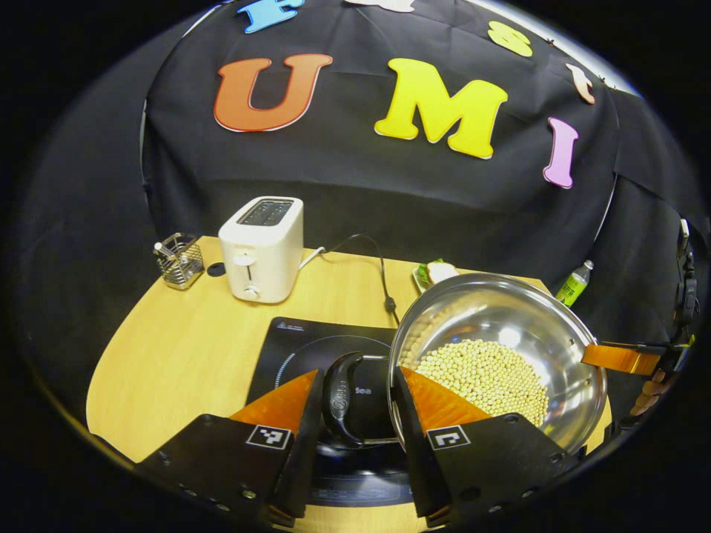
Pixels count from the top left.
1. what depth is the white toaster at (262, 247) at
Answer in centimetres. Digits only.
34.3
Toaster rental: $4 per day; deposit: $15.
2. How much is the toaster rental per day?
The toaster rental is $4 per day.
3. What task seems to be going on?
Handling a pan of beans
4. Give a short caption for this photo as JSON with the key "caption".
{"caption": "Grippers at a wooden table with a toaster, a cooktop and a metal pan"}
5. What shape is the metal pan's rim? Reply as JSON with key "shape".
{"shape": "round"}
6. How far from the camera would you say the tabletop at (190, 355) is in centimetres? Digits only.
27.8
